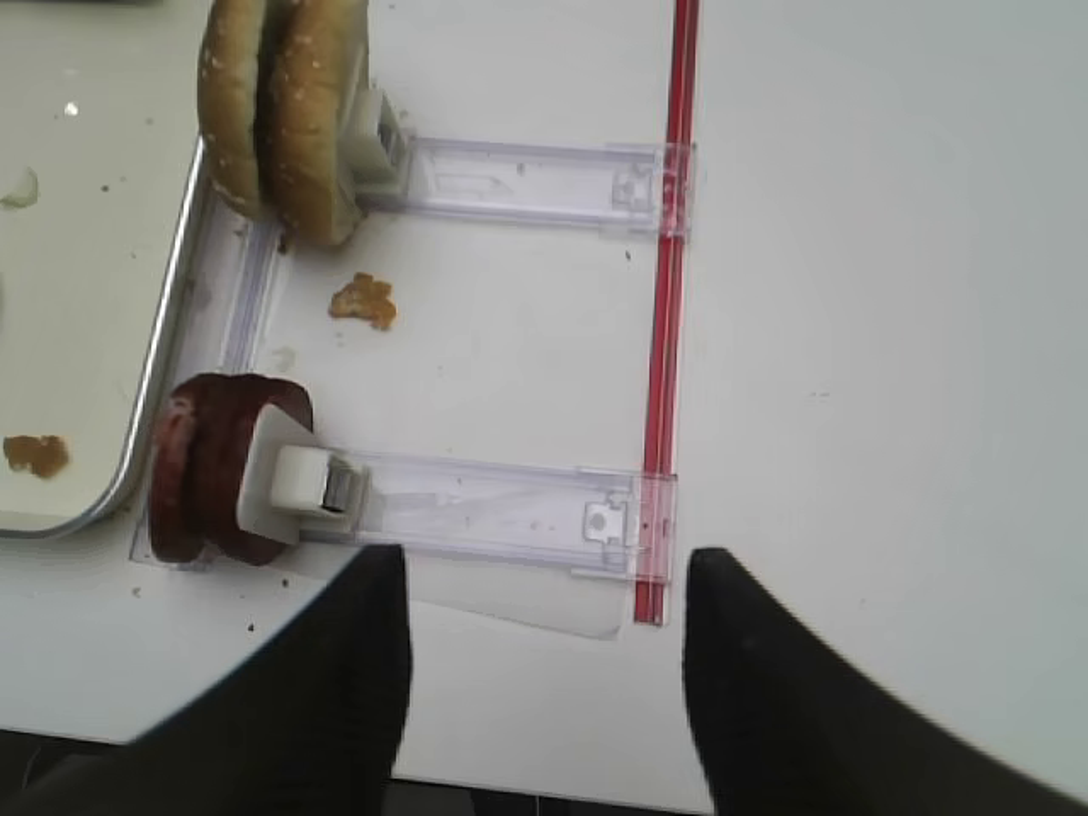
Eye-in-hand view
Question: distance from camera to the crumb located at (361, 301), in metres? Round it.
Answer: The depth is 0.33 metres.

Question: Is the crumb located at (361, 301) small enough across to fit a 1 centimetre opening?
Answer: No.

